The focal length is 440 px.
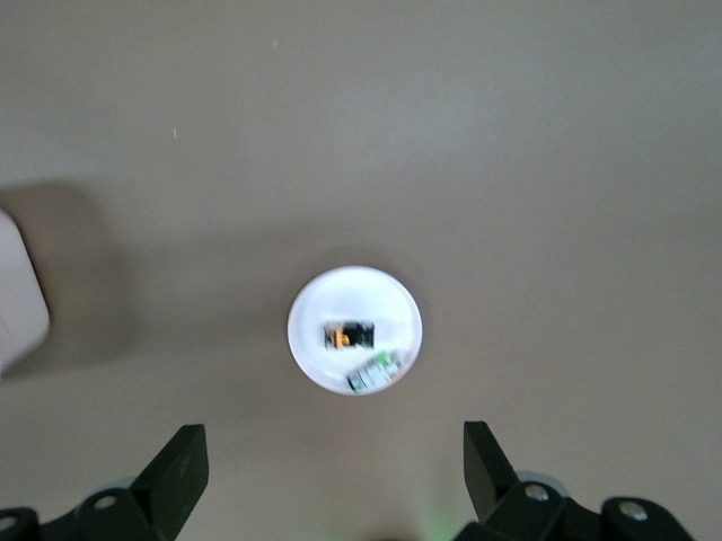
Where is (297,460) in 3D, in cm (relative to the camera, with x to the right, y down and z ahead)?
(-10.1, 28.7, 66.4)

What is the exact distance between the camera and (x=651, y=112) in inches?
22.30

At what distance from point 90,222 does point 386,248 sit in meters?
0.391

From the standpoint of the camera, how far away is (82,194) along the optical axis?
1.837 ft

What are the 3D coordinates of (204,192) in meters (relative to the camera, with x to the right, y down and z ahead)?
(-0.207, -0.104, 0.567)

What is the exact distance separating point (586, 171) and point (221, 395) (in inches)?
23.47

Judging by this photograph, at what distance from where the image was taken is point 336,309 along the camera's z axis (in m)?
0.604

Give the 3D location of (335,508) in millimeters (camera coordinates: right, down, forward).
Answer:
(-44, 375, 686)

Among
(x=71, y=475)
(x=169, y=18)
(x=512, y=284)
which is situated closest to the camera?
(x=169, y=18)

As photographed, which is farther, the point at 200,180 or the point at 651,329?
the point at 651,329

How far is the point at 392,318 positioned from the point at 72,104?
0.490 m

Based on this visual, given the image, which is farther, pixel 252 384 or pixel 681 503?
pixel 681 503

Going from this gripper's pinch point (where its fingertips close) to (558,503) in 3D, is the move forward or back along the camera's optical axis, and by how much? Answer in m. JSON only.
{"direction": "back", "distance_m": 0.064}

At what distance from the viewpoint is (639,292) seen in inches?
24.54

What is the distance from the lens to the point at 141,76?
53.1 cm

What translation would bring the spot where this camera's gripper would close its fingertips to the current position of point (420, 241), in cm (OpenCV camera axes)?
(8.7, -10.1, 43.0)

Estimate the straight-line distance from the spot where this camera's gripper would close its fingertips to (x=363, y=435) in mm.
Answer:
529

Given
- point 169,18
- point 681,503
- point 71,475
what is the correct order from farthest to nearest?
point 681,503, point 71,475, point 169,18

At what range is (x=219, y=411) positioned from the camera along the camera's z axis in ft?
2.098

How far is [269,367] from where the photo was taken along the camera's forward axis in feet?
2.057

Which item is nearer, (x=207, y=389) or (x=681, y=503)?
(x=207, y=389)

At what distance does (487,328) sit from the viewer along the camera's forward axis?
2.056ft

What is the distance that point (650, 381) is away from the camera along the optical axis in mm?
657

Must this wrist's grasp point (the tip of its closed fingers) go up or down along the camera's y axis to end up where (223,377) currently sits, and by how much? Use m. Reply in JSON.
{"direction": "down", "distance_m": 0.091}

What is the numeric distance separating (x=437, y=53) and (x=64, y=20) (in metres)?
0.447

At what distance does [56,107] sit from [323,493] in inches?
25.59

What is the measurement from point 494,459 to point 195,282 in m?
0.543
